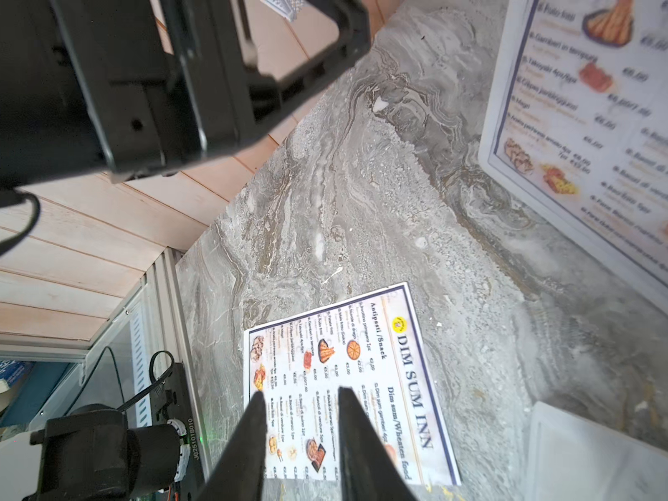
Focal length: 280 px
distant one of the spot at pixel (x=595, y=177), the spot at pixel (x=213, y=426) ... spot at pixel (x=213, y=426)
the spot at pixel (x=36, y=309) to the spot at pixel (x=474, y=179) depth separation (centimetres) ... 18.4
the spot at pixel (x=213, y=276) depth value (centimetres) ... 41.0
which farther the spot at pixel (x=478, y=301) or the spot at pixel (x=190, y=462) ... spot at pixel (x=190, y=462)
